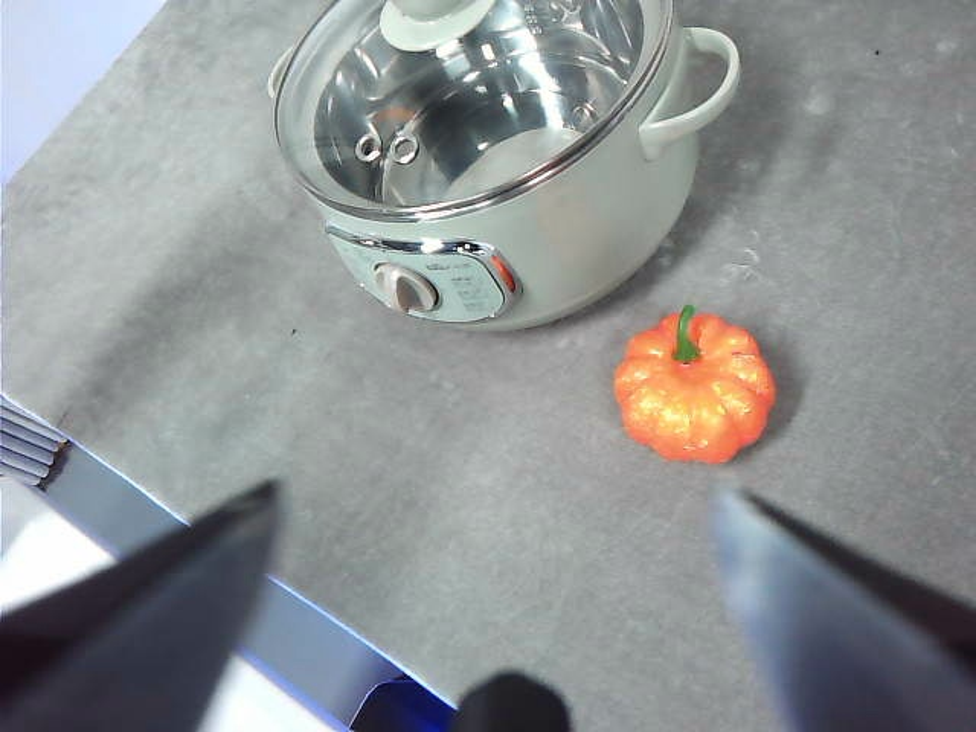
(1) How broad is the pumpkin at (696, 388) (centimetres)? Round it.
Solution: 8 centimetres.
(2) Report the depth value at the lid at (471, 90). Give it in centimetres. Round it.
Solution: 51 centimetres.
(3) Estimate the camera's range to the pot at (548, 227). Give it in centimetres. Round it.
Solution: 36 centimetres.
